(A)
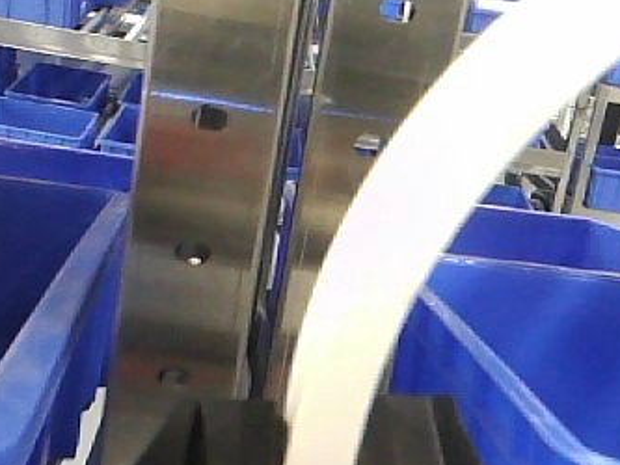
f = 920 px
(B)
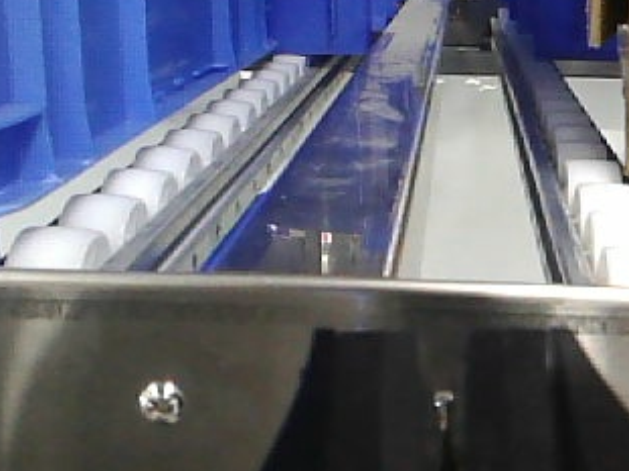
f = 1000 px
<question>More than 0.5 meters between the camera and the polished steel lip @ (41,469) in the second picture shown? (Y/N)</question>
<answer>N</answer>
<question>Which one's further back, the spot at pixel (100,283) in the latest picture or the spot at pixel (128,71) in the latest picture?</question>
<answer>Between the spot at pixel (100,283) in the latest picture and the spot at pixel (128,71) in the latest picture, the more distant from the lens is the spot at pixel (128,71) in the latest picture.</answer>
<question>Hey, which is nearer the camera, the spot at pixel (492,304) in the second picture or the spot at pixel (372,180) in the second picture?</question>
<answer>Of the spot at pixel (492,304) in the second picture and the spot at pixel (372,180) in the second picture, the one in front from the camera's view is the spot at pixel (492,304) in the second picture.</answer>
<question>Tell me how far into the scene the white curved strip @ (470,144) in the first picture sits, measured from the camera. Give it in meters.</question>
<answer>The depth of the white curved strip @ (470,144) in the first picture is 0.095 meters.</answer>
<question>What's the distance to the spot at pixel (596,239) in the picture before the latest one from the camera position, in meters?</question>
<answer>The camera sees the spot at pixel (596,239) in the picture before the latest one at a depth of 1.095 meters.</answer>
